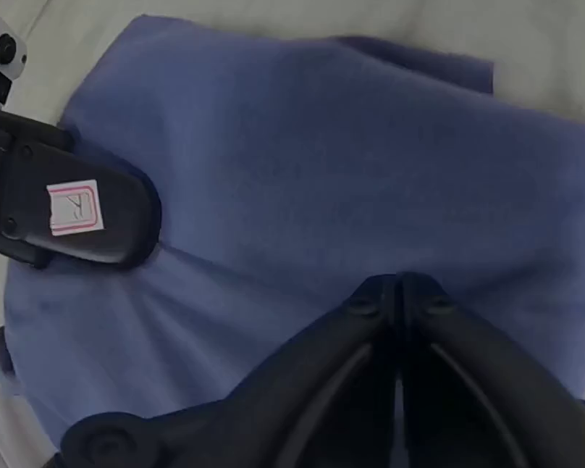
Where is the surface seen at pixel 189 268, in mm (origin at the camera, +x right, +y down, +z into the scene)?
(-44, 16, 176)

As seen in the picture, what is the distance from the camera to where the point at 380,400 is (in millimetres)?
91

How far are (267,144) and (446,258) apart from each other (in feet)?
0.254

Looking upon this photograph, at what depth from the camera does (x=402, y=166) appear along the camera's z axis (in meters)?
0.136

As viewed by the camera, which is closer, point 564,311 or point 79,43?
point 564,311

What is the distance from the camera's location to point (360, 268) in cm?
14.3

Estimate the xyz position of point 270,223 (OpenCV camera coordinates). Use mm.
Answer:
(-8, -4, 157)

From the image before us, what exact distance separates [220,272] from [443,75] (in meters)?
0.119

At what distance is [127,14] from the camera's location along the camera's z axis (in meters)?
0.241

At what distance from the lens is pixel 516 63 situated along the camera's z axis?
5.28 inches

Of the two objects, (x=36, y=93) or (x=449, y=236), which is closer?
(x=449, y=236)

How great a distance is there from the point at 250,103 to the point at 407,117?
0.062 m

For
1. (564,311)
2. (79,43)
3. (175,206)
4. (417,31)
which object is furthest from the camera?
(79,43)

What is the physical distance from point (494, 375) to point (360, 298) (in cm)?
3.9

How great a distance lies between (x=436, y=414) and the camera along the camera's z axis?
0.083 metres

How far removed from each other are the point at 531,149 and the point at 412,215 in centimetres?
4.6

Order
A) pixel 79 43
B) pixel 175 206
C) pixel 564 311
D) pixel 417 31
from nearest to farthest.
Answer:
1. pixel 564 311
2. pixel 417 31
3. pixel 175 206
4. pixel 79 43

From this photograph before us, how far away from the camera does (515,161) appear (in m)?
0.119

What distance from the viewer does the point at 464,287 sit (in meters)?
0.129

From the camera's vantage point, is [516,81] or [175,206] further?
[175,206]

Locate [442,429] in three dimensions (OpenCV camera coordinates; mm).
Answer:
(29, 45, 82)

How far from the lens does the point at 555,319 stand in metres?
0.115
